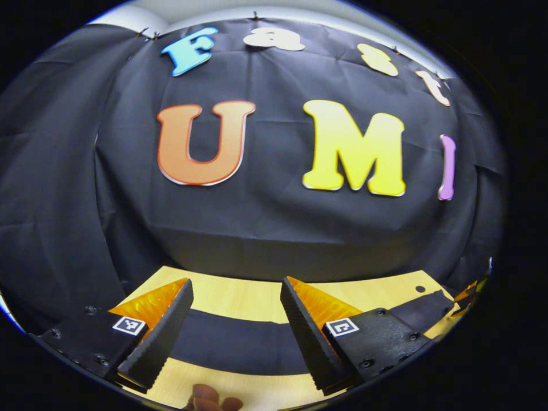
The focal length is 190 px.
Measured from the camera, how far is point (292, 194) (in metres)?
0.454

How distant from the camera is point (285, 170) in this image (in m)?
0.446

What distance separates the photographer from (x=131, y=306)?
0.221 ft

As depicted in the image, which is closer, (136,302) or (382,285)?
(136,302)

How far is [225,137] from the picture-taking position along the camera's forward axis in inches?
17.42

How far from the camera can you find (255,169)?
45.1cm

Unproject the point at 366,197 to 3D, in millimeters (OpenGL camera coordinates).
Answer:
(260, 27, -462)

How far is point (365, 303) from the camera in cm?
41.1

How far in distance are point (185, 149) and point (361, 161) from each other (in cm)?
48.2

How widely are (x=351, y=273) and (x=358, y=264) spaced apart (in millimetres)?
43

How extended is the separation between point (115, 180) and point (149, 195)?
5.56 inches

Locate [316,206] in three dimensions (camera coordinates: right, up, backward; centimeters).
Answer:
(11.0, -0.4, -46.1)

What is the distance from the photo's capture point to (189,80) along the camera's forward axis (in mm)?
415

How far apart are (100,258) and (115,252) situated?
0.068m

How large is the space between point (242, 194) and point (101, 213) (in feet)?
1.552

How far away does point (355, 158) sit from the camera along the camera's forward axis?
1.427 ft

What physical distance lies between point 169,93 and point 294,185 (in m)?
0.530

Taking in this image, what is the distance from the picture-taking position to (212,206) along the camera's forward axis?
46.8cm

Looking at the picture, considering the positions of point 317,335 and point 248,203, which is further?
point 248,203

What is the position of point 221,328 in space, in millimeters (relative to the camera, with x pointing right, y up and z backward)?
(-95, -291, -286)

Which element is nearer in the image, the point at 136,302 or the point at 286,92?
the point at 136,302
